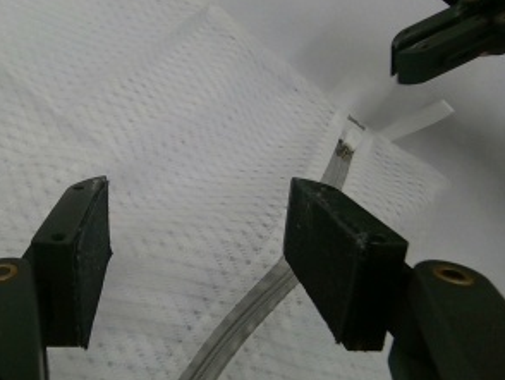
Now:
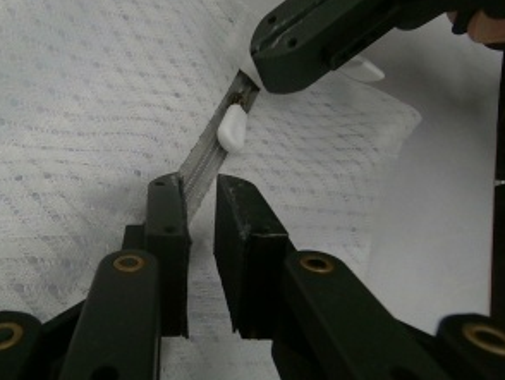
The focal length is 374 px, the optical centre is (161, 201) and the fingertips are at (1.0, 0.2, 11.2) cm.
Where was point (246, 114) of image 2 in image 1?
[347, 165]
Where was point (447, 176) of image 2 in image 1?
[481, 232]
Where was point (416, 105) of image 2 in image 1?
[448, 175]
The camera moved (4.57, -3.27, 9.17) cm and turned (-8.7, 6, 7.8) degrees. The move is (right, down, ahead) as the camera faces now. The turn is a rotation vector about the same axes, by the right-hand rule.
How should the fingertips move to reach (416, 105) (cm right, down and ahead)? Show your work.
Same point in image 1: (448, 175)
Lens distortion: small, but there's too little parallax to triangulate reliably
Estimated depth ~ 18.6 cm
Right of the camera = (x - centre x) * depth / focal length = (416 - 161) * 18.6 / 374 = 12.7 cm
Down from the camera = (y - centre y) * depth / focal length = (105 - 201) * 18.6 / 374 = -4.8 cm
From the fingertips = (right, down, depth) - fingertips = (12.7, -4.8, 18.6) - (1.0, 0.2, 11.2) = (11.7, -5.0, 7.4) cm
Is that point where the fingertips would close? no
